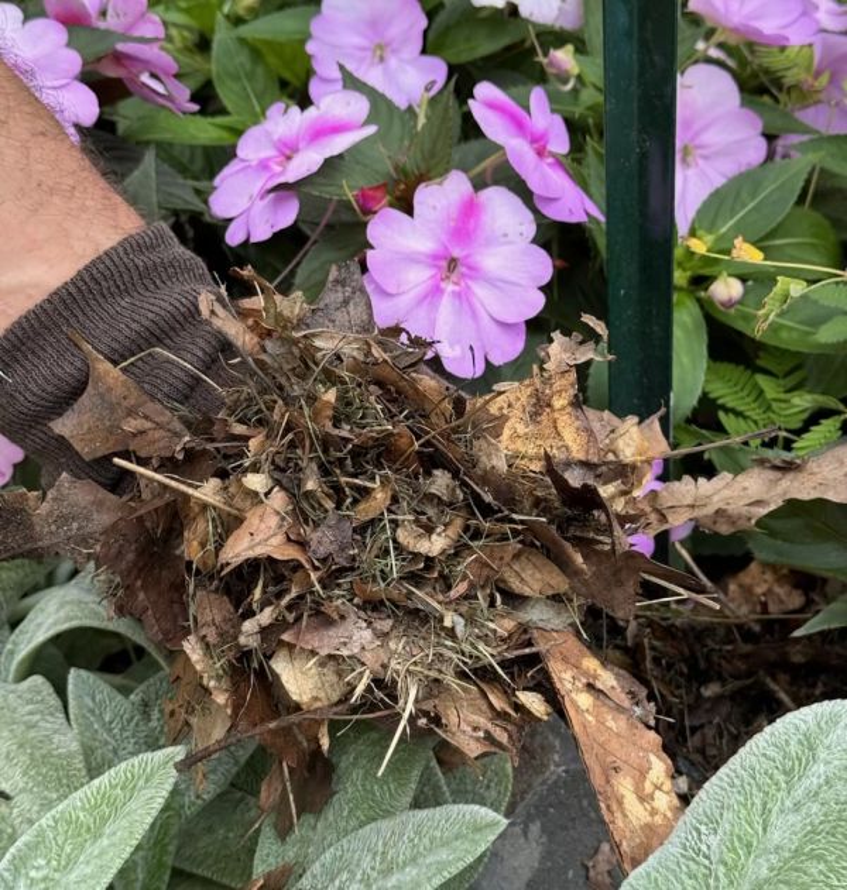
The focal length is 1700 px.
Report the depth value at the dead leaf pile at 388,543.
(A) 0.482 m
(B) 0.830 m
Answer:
(A) 0.482 m
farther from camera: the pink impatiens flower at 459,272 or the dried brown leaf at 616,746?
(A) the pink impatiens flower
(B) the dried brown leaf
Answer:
(A) the pink impatiens flower
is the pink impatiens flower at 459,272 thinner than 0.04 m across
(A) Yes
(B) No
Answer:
(B) No
